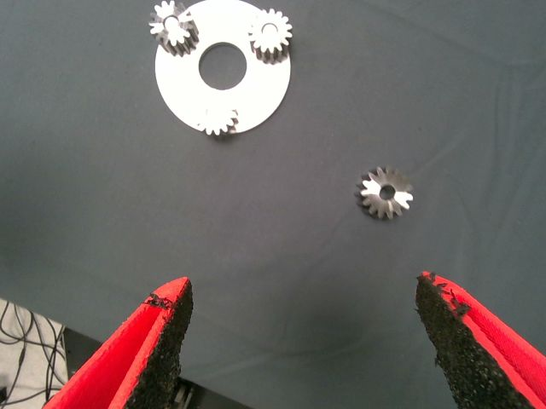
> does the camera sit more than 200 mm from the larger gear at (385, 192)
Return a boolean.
true
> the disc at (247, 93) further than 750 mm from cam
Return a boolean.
false
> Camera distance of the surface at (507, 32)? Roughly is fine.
350 mm
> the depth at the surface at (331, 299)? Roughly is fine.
349 mm
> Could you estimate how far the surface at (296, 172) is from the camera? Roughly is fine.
346 mm
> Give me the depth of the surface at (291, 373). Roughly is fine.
349 mm
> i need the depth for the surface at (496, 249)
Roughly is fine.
351 mm
